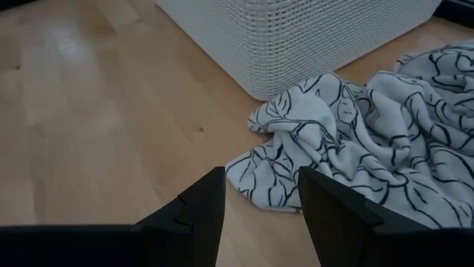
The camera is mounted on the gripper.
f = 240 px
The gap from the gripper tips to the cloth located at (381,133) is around ninety-four millimetres.
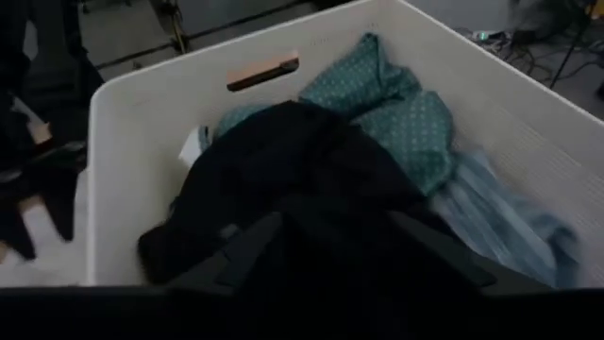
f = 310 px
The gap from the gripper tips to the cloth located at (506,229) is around one hundred forty-nine millimetres.
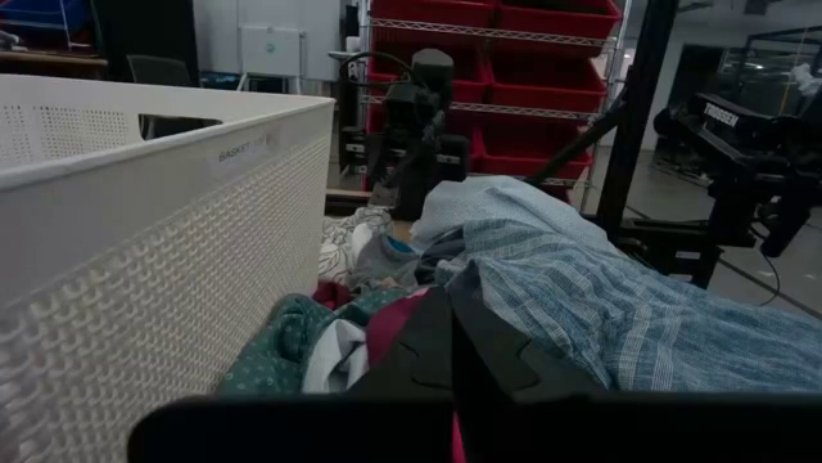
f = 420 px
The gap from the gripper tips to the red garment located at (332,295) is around two hundred ninety-seven millimetres.
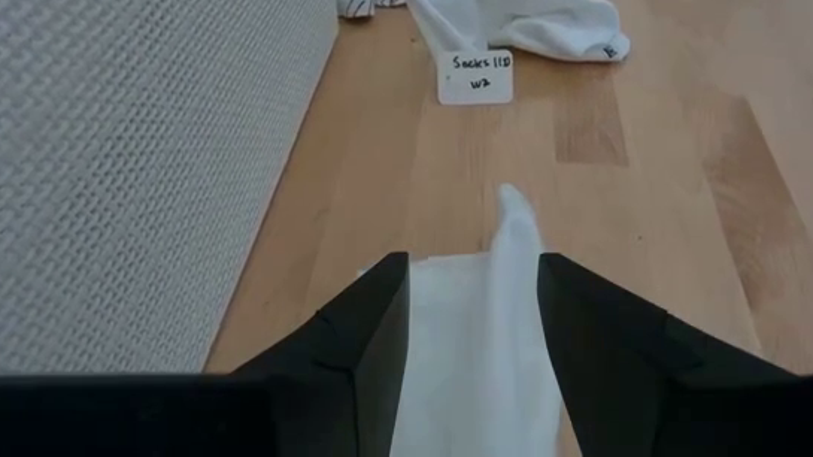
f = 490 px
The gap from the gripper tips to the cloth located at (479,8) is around two hundred fifty-seven millimetres.
